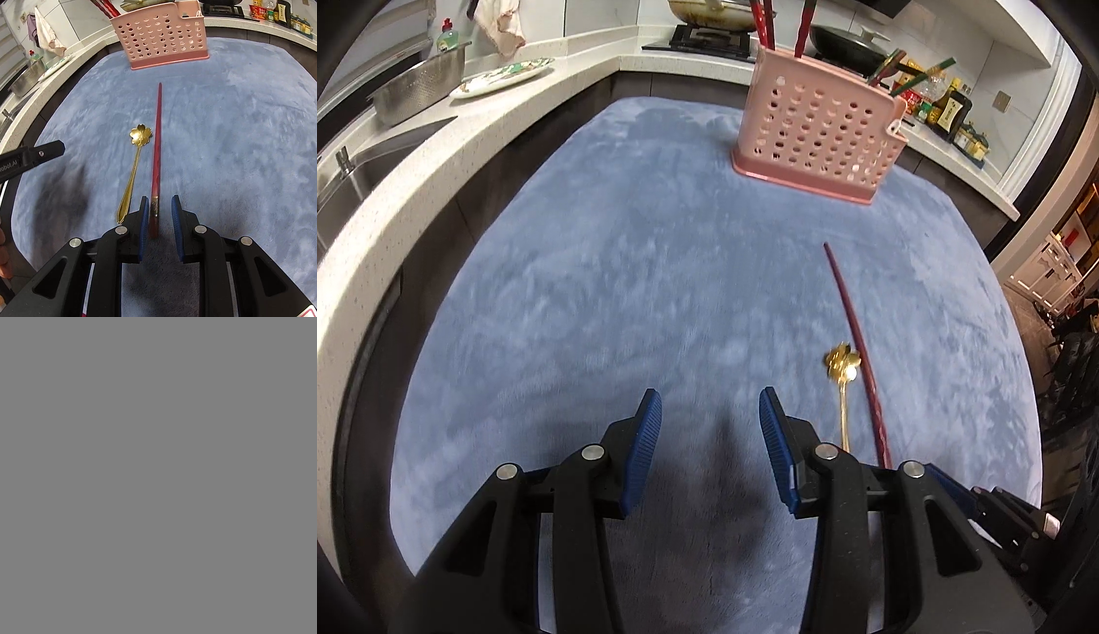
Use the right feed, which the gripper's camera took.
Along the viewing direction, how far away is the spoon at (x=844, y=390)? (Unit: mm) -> 188mm
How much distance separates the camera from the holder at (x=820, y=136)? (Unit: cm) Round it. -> 25cm
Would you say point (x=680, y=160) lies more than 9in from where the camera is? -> yes
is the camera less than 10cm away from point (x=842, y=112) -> no
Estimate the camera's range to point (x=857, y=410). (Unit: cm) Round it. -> 18cm
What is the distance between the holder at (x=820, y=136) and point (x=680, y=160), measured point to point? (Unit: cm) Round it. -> 15cm
